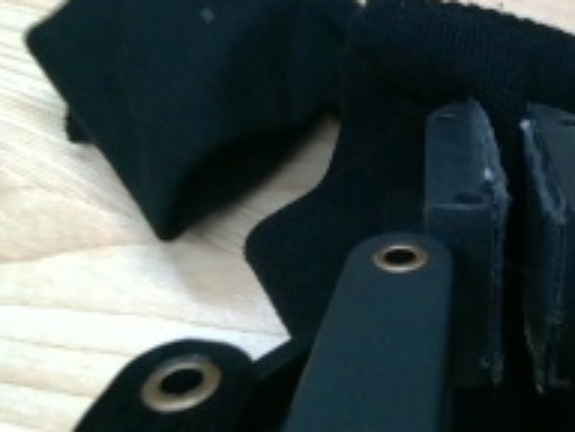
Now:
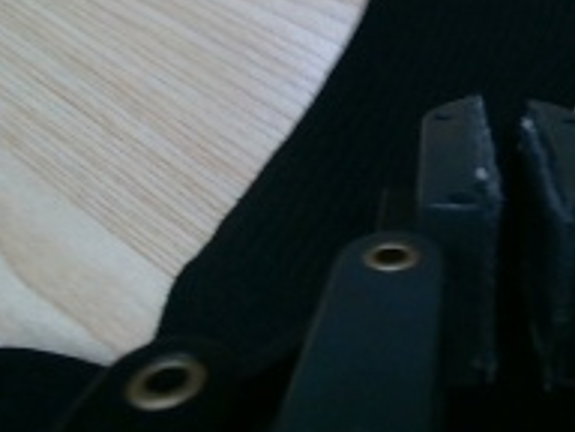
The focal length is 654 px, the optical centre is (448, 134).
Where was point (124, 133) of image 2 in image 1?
out of view
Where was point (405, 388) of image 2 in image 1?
on the gripper
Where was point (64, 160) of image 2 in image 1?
out of view
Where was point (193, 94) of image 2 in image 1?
out of view
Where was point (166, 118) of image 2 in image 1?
out of view
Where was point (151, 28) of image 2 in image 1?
out of view
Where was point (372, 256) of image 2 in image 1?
on the gripper
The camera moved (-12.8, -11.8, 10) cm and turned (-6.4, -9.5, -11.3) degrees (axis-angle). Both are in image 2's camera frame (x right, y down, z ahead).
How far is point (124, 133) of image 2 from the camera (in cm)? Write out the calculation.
Match in image 1: out of view, so can't triangulate
Depth by eye ≈ 16.5 cm
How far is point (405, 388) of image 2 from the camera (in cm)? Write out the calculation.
Match in image 1: it moves with the camera, so can't triangulate
Depth by eye ≈ 5.2 cm
